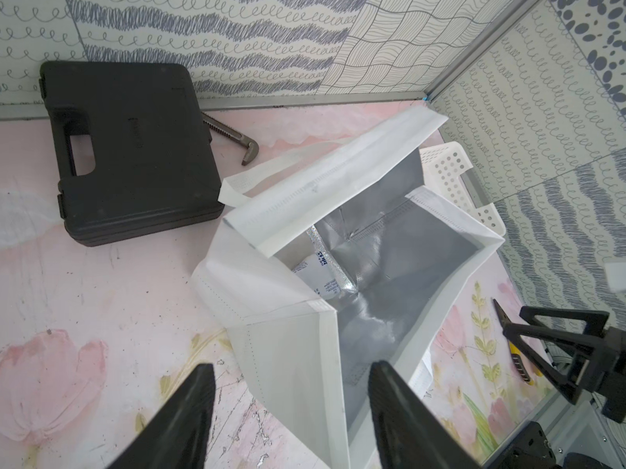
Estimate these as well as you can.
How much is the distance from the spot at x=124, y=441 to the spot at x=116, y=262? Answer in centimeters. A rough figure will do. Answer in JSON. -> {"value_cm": 20}
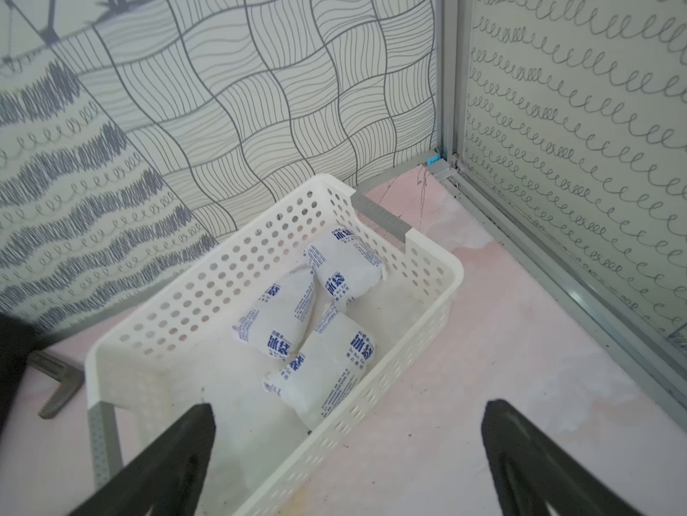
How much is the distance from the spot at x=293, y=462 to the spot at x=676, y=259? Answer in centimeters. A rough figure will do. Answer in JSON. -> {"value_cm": 34}
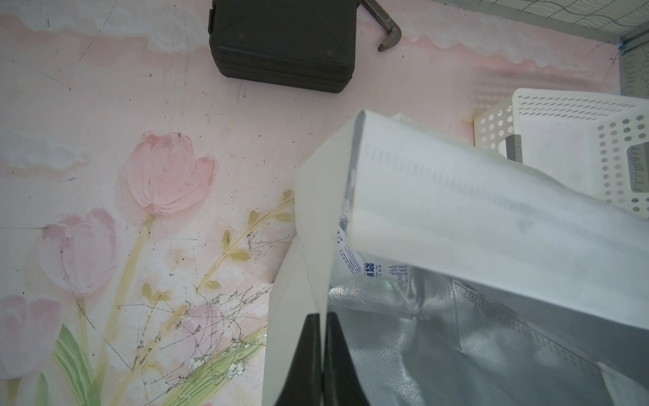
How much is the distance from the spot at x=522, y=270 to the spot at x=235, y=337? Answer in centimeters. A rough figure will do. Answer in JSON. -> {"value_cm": 34}
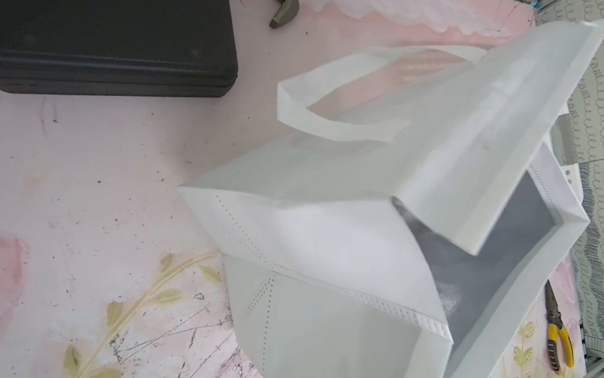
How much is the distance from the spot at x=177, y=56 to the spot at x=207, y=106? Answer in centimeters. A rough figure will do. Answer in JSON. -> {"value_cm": 7}
